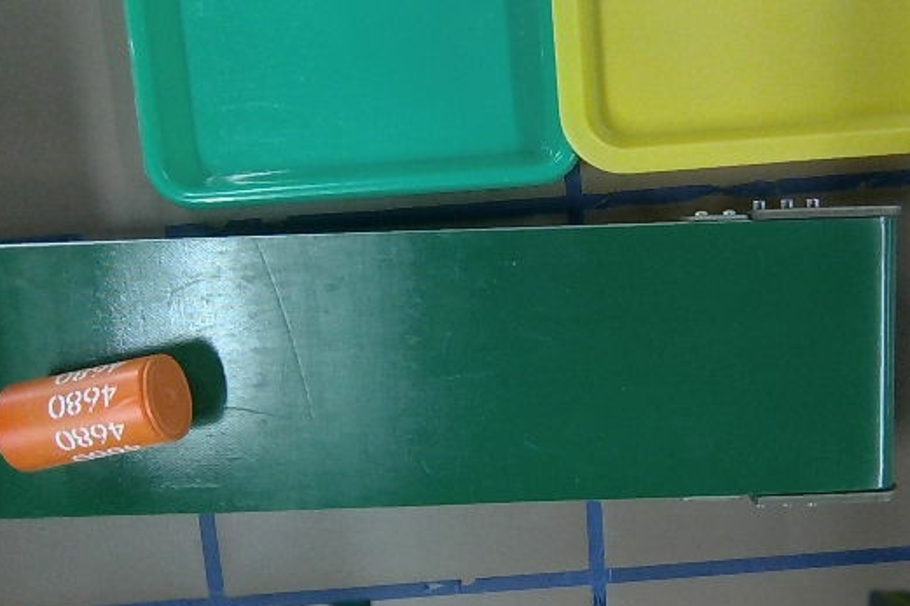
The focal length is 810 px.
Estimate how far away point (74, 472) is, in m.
0.442
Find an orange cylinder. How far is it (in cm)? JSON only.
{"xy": [123, 407], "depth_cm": 40.8}
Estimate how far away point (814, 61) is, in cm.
48.6
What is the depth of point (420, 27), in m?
0.481
